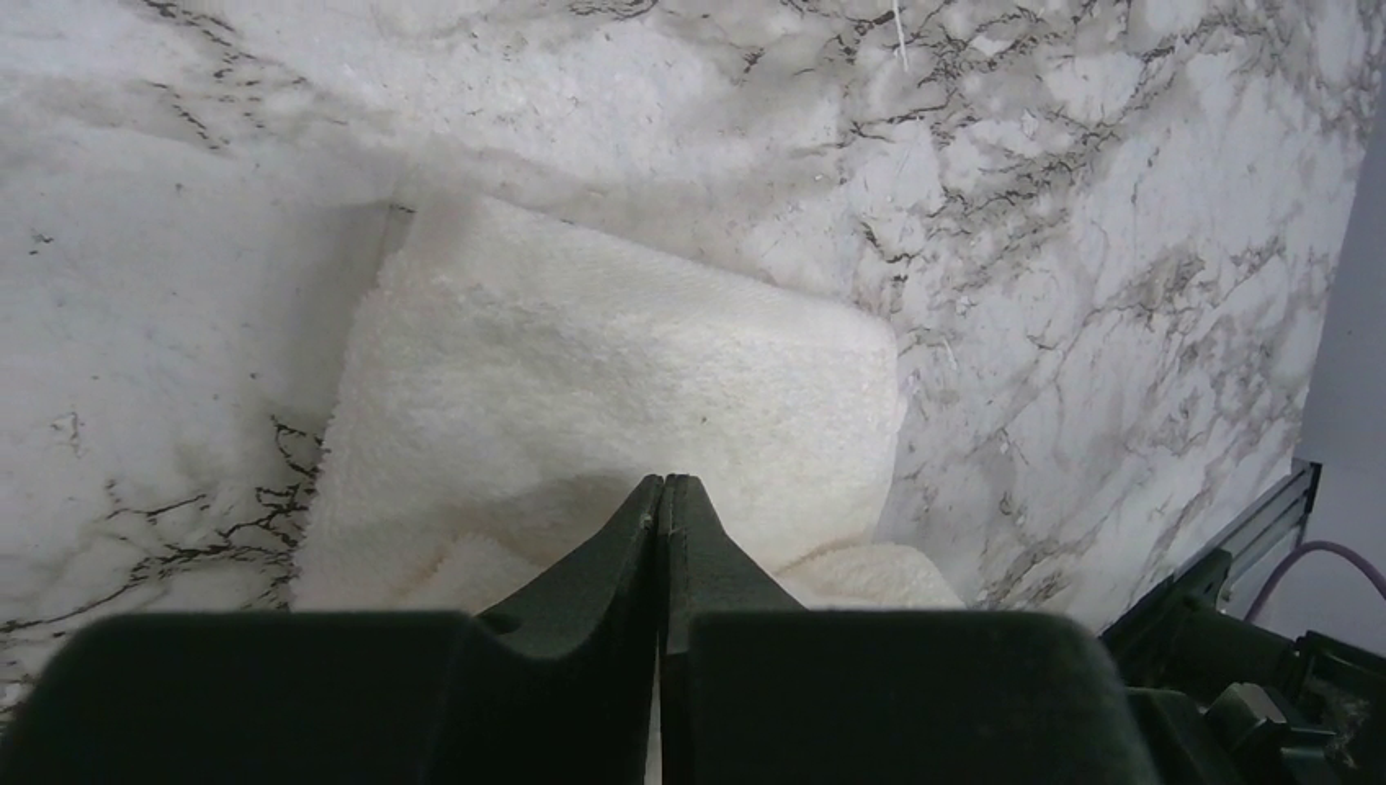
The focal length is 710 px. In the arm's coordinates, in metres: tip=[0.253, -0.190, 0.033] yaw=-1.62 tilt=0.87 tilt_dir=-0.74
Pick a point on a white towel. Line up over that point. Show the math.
White towel: pixel (574, 363)
Spot straight below the gripper: (604, 459)
Gap right in the image ~ -0.015 m
Gap up in the image ~ 0.027 m
Image right, in the arm's axes = (cos(yaw), sin(yaw)) = (cos(-1.62), sin(-1.62)) = (-0.049, -0.999)
Image up, in the arm's axes = (-sin(yaw), cos(yaw)) = (0.999, -0.049)
Move = gap right * image right + gap up * image up = -0.015 * (-0.049, -0.999) + 0.027 * (0.999, -0.049) = (0.028, 0.014) m
Goal = tip + move = (0.253, -0.190) + (0.028, 0.014) = (0.281, -0.176) m
Distance to move = sqrt(0.028**2 + 0.014**2) = 0.031 m
Lined up to begin with (within 0.02 m)? 0.031 >= 0.02, so no
